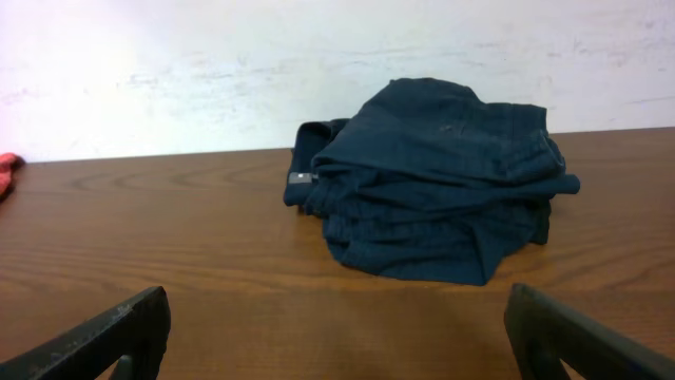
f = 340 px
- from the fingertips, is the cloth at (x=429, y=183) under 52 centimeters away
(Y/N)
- Y
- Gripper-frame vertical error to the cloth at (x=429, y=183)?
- 6.8 centimeters down
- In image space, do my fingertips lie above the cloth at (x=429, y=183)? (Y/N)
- N
